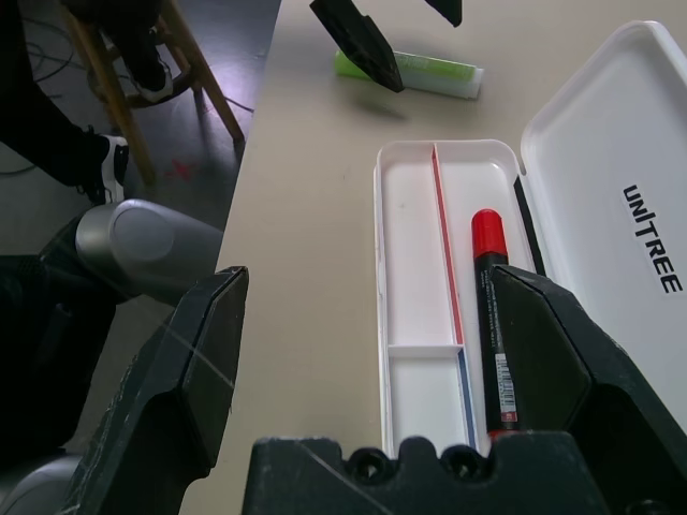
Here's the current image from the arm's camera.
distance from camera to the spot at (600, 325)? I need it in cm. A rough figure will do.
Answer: 19
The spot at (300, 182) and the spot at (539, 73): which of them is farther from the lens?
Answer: spot at (539, 73)
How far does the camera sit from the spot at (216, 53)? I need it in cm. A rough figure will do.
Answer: 163
